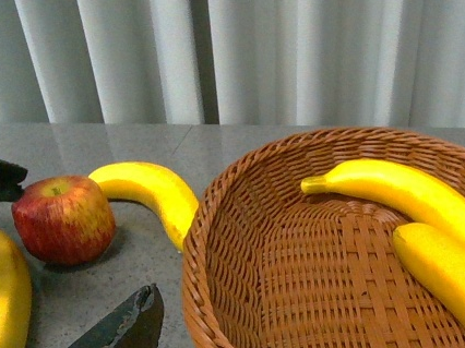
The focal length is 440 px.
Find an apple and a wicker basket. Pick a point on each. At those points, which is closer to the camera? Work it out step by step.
Apple: pixel (62, 213), depth ≈ 33.0 cm
Wicker basket: pixel (309, 322), depth ≈ 29.1 cm
Comparison: 29.1 < 33.0
Answer: wicker basket
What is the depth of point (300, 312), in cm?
29.9
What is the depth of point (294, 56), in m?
0.615
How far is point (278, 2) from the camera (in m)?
0.593
